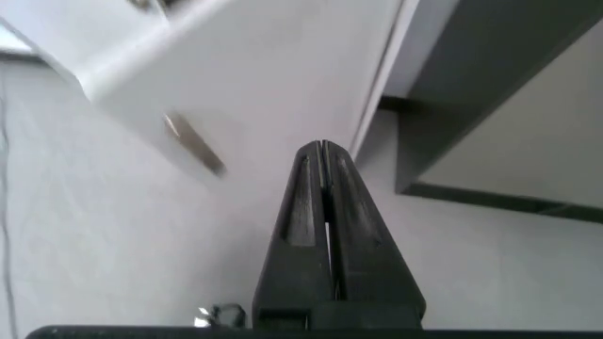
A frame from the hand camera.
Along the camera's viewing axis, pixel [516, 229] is 94.7 centimetres out.
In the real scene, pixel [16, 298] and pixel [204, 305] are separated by 63.4 centimetres, point to point.
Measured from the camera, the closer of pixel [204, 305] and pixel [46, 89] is pixel [204, 305].
